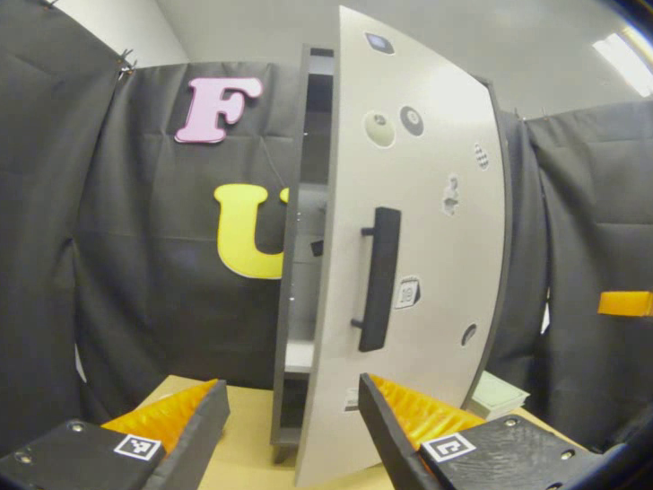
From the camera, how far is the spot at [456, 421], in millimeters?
Around 88 mm
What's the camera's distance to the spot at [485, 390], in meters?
Around 0.622 m
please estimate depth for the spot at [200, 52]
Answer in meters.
Around 1.807 m
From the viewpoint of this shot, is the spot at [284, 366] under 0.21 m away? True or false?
False
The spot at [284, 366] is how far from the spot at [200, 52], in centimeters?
Around 276.2 cm
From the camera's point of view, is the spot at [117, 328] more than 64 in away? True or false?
False
